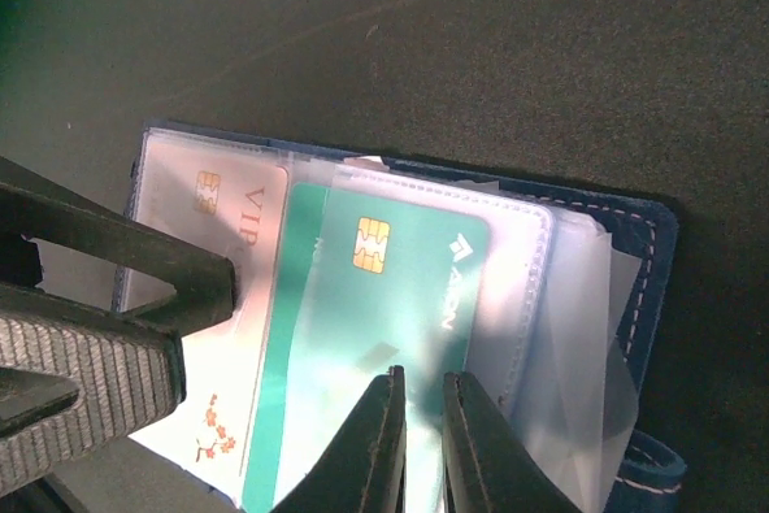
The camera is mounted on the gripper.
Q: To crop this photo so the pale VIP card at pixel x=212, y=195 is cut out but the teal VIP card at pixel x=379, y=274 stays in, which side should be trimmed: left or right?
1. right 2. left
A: 2
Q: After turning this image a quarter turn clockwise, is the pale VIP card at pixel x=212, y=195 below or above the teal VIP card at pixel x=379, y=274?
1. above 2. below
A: 1
